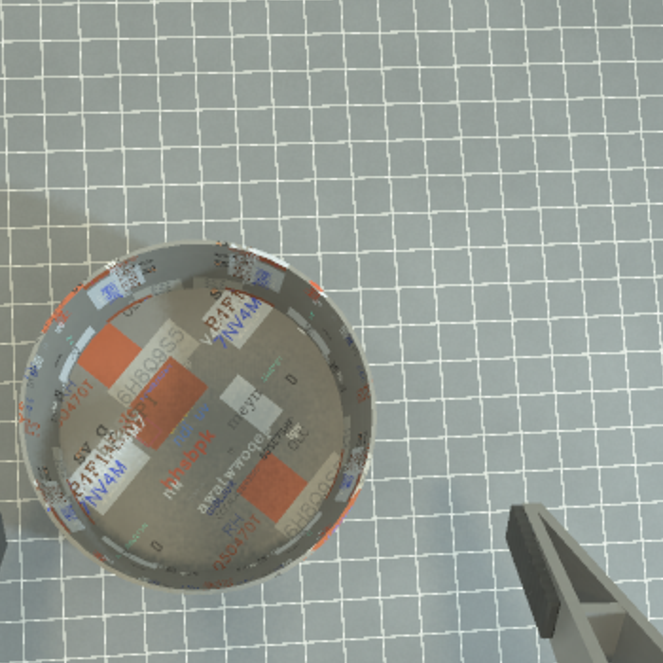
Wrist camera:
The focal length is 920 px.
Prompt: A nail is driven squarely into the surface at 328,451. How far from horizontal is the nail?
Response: around 89 degrees

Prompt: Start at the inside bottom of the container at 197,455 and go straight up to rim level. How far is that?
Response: around 4 centimeters

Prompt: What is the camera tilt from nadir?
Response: around 12 degrees

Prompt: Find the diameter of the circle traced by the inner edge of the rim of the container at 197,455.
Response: around 8 centimeters

